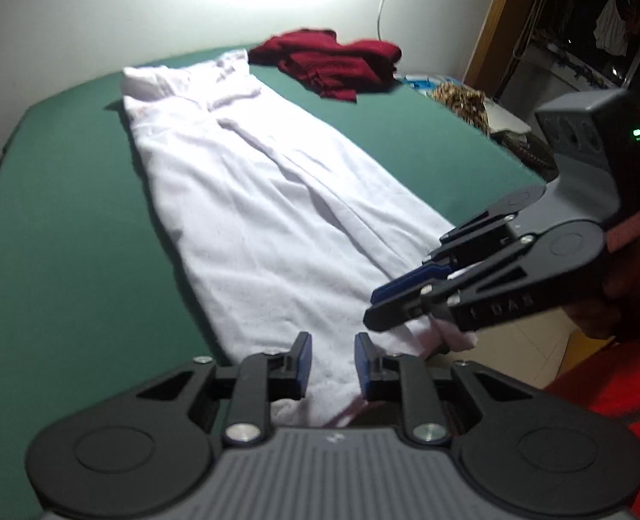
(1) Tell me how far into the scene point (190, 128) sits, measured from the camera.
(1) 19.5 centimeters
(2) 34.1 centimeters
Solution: 2
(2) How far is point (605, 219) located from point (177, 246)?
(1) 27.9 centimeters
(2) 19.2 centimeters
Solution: 1
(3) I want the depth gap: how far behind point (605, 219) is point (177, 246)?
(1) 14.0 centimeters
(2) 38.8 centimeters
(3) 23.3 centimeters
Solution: 1
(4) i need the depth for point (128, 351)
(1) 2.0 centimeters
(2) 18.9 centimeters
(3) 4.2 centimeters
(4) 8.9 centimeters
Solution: 2
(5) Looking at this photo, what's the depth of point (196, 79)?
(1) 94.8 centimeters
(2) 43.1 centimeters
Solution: 2
